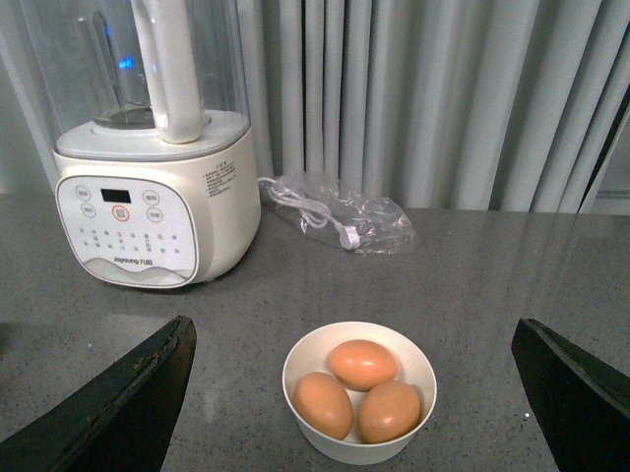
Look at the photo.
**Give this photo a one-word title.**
Eggs

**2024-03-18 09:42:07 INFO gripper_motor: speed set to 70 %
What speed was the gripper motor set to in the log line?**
70 %

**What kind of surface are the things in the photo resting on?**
They are resting on a dark grey tabletop.

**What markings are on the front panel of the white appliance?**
Small buttons, a dark display and printed text

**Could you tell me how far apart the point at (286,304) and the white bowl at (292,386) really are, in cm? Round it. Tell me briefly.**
approx 15 centimeters

